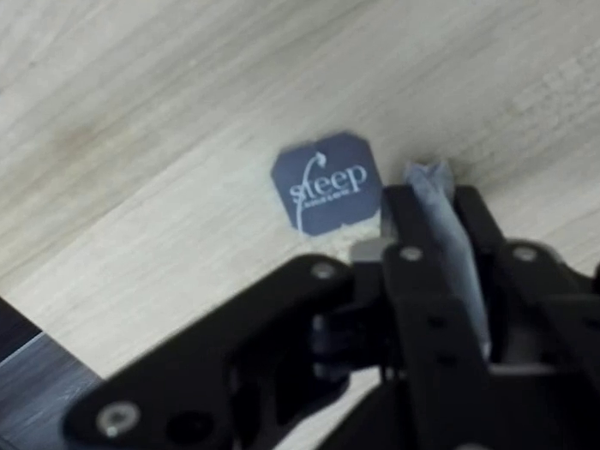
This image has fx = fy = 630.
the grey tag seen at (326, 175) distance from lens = 17 centimeters.
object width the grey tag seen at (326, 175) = 3 centimeters.
